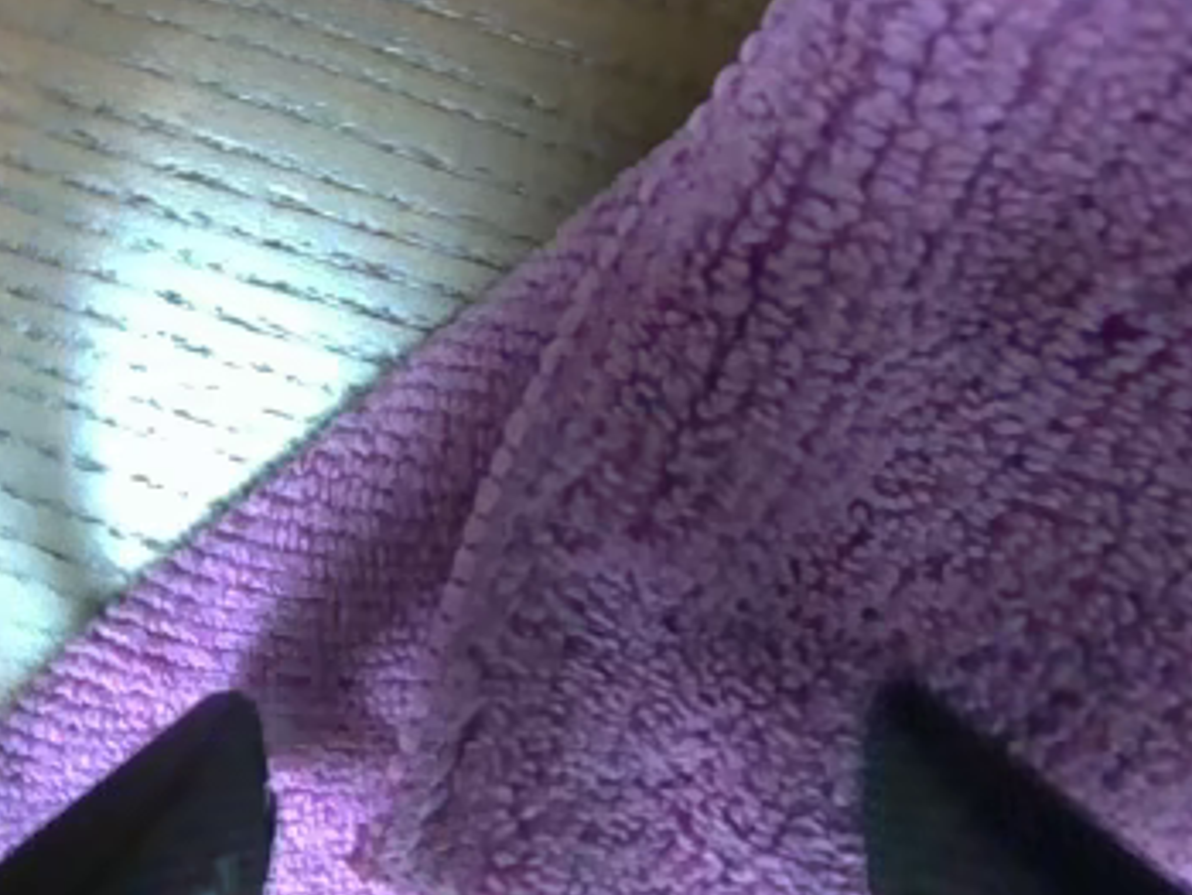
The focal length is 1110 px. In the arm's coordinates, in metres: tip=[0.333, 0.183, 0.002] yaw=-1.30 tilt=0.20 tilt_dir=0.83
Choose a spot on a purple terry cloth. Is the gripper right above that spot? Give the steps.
Purple terry cloth: pixel (1070, 377)
Going straight down, the gripper lands at: (553, 727)
Offset right in the image ~ 0.041 m
Offset up in the image ~ 0.035 m
Image right, in the arm's axes = (cos(yaw), sin(yaw)) = (cos(-1.30), sin(-1.30)) = (0.267, -0.964)
Image up, in the arm's axes = (-sin(yaw), cos(yaw)) = (0.964, 0.267)
Move = offset right * image right + offset up * image up = 0.041 * (0.267, -0.964) + 0.035 * (0.964, 0.267) = (0.045, -0.030) m
Goal = tip + move = (0.333, 0.183) + (0.045, -0.030) = (0.378, 0.153) m
Length of the move = sqrt(0.045**2 + (-0.030)**2) = 0.054 m
Lined up (within 0.02 m)? 0.054 >= 0.02, so no
